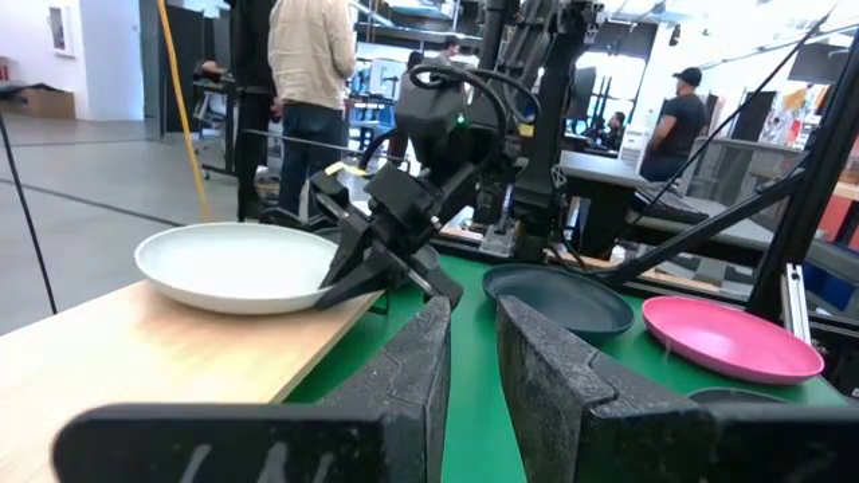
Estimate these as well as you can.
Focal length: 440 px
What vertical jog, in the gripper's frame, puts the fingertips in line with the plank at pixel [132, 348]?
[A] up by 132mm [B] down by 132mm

[B] down by 132mm

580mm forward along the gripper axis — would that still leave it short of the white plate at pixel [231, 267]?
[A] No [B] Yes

[A] No

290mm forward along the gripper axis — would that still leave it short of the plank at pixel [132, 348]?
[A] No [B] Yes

[A] No

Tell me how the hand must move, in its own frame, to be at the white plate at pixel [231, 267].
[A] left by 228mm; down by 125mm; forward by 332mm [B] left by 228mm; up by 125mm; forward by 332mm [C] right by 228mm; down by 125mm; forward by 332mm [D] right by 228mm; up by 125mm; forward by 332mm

[A] left by 228mm; down by 125mm; forward by 332mm

